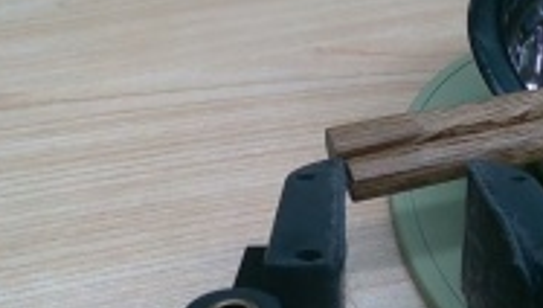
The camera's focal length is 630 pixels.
The camera is separated from point (309, 65) by 215 millimeters.
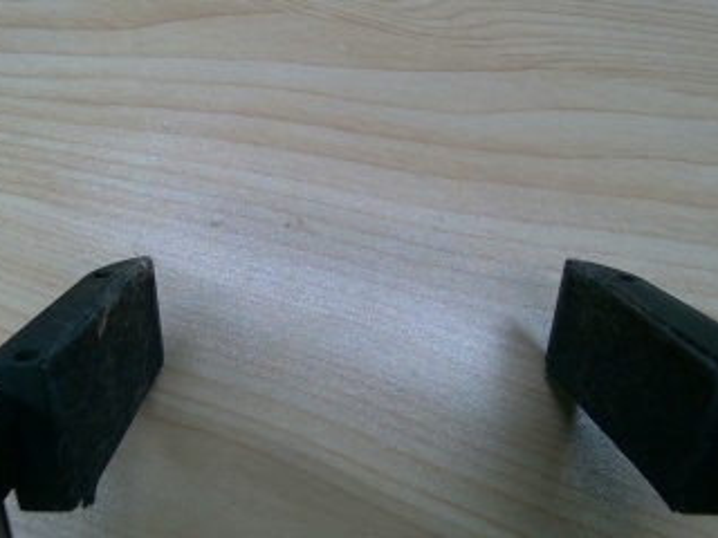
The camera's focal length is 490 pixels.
The camera is separated from point (153, 512) by 84 millimeters.
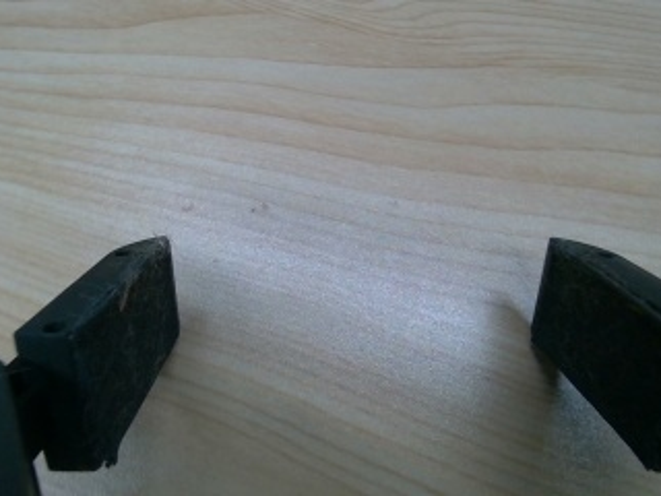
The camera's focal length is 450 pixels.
The camera is separated from point (215, 364) by 97 millimeters.
